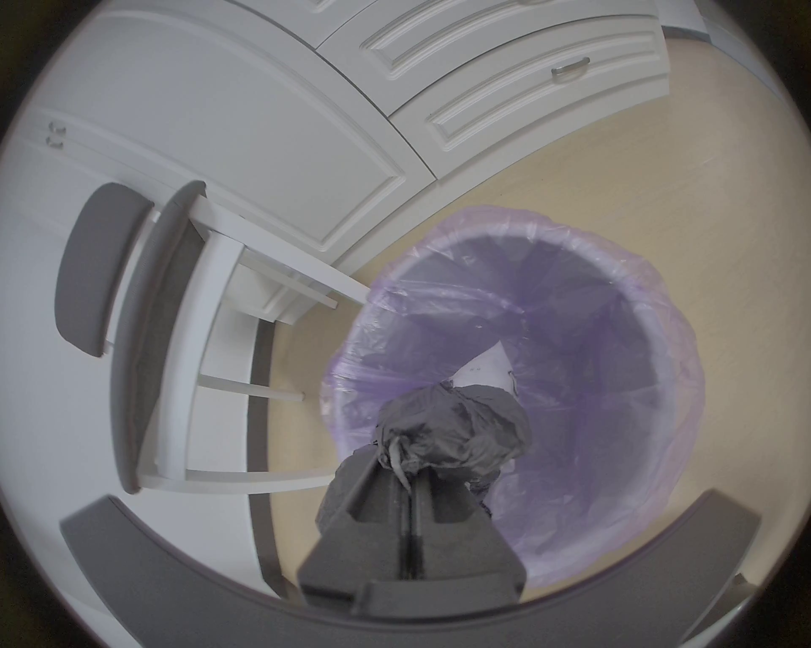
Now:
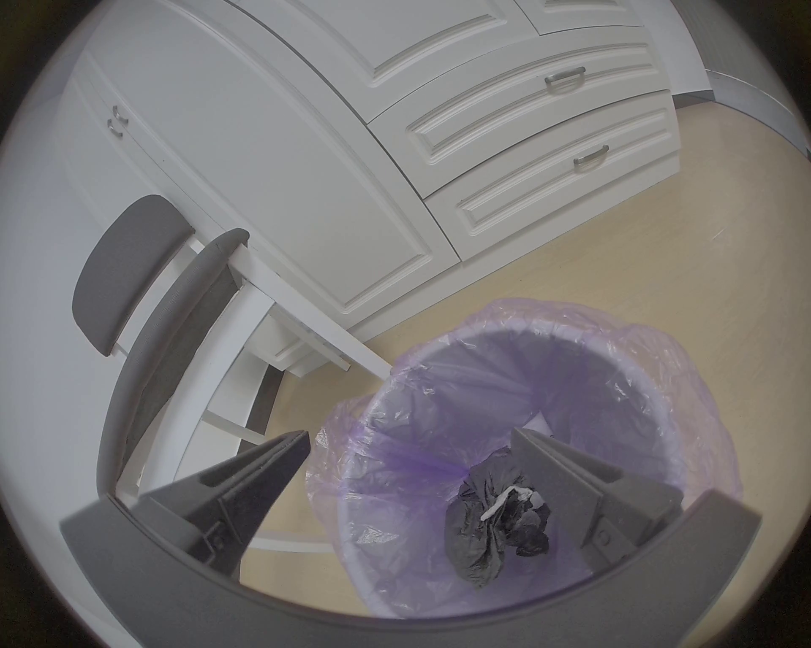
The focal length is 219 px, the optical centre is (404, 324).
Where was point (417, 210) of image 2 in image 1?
[383, 129]
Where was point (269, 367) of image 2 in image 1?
[260, 321]
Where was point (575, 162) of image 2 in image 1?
[554, 72]
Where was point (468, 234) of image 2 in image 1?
[441, 150]
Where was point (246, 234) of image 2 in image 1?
[202, 184]
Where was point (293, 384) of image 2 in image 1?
[286, 332]
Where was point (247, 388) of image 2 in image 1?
[242, 346]
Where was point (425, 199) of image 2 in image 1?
[390, 117]
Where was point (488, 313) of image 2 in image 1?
[460, 216]
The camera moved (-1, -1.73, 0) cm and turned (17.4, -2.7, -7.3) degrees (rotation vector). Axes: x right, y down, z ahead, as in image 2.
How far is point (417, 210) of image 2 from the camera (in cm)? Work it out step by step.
Match in image 1: (383, 129)
Lens distortion: too large to triangulate
Estimated depth ≈ 43.2 cm
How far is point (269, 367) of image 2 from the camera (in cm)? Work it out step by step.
Match in image 1: (260, 321)
Lens distortion: too large to triangulate
Estimated depth ≈ 98.2 cm
